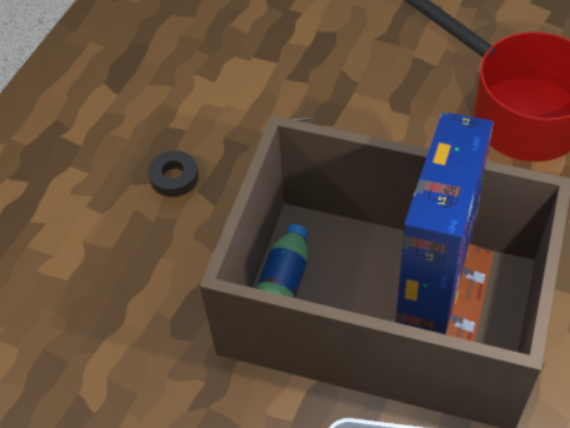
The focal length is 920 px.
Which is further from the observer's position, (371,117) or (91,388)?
(371,117)

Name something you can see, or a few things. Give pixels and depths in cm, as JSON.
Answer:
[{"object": "box", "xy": [441, 222], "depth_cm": 93.3}, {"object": "pot", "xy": [525, 86], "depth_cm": 139.6}, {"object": "bottle", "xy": [285, 263], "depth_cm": 117.3}]

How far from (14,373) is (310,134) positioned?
476 millimetres

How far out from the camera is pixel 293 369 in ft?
3.711

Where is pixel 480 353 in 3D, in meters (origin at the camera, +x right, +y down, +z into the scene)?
(0.207, 0.148, 0.961)

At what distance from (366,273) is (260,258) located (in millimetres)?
143

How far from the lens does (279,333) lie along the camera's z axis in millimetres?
1061

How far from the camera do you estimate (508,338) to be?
3.783 feet

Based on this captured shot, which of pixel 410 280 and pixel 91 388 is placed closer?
pixel 410 280

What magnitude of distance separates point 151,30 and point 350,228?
1.652 feet

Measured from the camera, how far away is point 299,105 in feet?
4.591

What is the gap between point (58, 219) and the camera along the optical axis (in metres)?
1.297

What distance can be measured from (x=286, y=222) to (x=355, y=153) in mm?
172

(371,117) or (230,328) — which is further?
(371,117)

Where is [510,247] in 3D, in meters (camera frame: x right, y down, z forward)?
(0.301, 0.044, 1.211)

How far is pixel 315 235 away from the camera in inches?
49.50

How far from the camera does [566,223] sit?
125.3cm

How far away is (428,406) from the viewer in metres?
1.100
